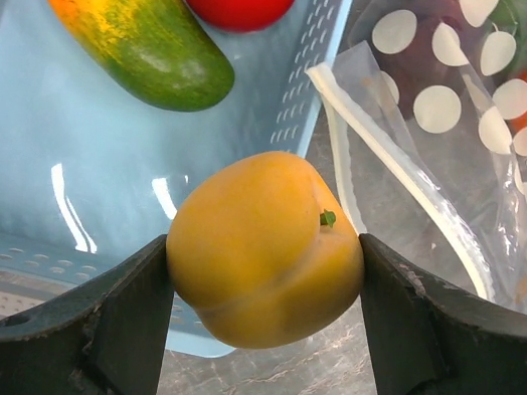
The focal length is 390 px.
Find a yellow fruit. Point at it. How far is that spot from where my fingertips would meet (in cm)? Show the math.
Where the fingertips would meet: at (266, 241), depth: about 14.9 cm
Yellow fruit: at (268, 275), depth: about 11.0 cm
Ahead = object depth - fingertip depth = 11.0 - 14.9 = -3.9 cm
Right of the fingertips: about 0.1 cm
Down from the fingertips: about 0.5 cm
Straight-line distance = sqrt(ahead^2 + right^2 + down^2) = sqrt((-3.9)^2 + 0.1^2 + 0.5^2) = 3.9 cm
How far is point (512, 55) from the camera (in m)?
0.270
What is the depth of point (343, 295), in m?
0.117
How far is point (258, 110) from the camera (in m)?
0.293
